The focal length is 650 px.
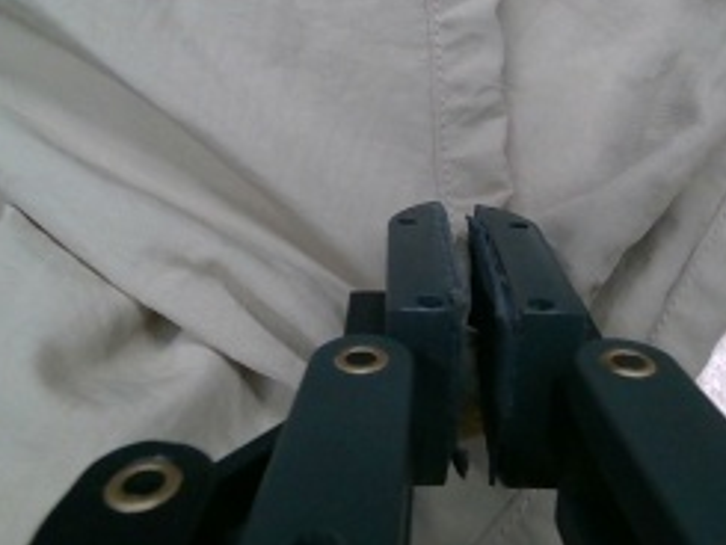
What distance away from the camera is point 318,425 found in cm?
6.2

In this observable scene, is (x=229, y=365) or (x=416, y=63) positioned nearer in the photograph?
(x=229, y=365)

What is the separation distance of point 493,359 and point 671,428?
26 mm

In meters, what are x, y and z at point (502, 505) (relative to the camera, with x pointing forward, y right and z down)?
(0.091, 0.020, 0.033)

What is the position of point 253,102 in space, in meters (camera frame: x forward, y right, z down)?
(0.132, -0.022, -0.035)

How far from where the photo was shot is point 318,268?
114 mm

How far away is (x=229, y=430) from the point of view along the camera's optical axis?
0.105 metres

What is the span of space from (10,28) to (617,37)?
0.139 metres

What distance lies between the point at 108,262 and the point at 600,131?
0.093 metres

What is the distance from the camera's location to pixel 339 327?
0.106m

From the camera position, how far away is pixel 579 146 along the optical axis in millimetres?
116

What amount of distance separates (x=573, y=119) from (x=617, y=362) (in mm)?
64

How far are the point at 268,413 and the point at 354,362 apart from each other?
0.129 feet

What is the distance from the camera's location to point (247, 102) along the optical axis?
132 millimetres

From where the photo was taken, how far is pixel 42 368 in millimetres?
110

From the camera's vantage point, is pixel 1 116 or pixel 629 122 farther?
pixel 1 116

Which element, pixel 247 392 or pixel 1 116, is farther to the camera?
pixel 1 116

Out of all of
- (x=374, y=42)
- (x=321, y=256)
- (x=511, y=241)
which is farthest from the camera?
(x=374, y=42)

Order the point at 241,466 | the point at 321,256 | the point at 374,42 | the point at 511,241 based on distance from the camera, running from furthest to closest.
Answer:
the point at 374,42 → the point at 321,256 → the point at 511,241 → the point at 241,466

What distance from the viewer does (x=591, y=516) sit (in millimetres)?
68

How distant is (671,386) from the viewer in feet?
0.214

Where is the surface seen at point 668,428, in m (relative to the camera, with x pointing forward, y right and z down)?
(0.060, 0.029, 0.015)
